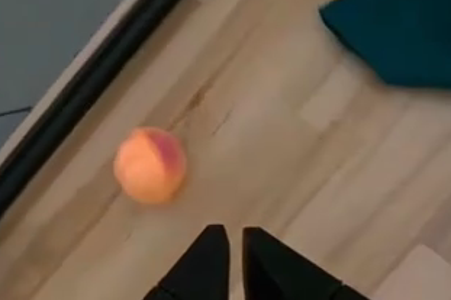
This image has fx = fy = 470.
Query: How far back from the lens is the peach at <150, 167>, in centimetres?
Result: 31.7
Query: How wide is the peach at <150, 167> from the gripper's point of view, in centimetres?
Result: 5.0
